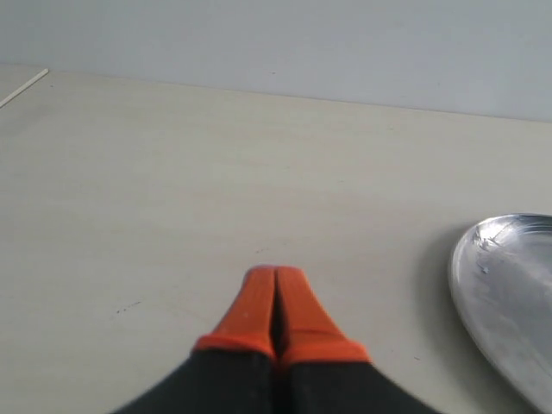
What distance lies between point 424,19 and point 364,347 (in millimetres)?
467

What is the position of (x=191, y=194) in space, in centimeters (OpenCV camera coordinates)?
(-8.6, 0.7, 43.7)

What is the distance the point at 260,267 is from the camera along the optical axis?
0.359 m

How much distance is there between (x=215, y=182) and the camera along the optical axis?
45.8 cm

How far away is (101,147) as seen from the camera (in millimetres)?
495

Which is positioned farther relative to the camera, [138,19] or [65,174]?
[138,19]

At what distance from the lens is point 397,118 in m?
0.632

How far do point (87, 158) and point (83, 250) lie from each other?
15.1cm

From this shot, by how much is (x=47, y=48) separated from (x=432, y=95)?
1.910ft

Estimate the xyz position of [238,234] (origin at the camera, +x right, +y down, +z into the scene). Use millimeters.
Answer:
(-33, 43, 393)

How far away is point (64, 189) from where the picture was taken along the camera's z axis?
426 mm

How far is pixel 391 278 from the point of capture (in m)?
0.364

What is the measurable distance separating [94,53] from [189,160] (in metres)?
0.281

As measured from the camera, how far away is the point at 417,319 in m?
0.330

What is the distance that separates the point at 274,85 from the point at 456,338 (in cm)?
45.2

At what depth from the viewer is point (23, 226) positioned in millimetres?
379

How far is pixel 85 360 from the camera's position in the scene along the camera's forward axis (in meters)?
0.282

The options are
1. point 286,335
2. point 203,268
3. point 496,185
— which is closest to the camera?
point 286,335

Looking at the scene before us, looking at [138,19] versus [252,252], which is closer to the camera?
[252,252]

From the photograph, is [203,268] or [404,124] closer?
[203,268]

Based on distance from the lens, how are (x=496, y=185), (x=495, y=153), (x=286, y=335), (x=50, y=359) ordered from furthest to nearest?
(x=495, y=153)
(x=496, y=185)
(x=50, y=359)
(x=286, y=335)

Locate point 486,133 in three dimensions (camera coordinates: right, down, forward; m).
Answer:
(0.305, -0.079, 0.616)

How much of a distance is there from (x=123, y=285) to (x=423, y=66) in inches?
20.28
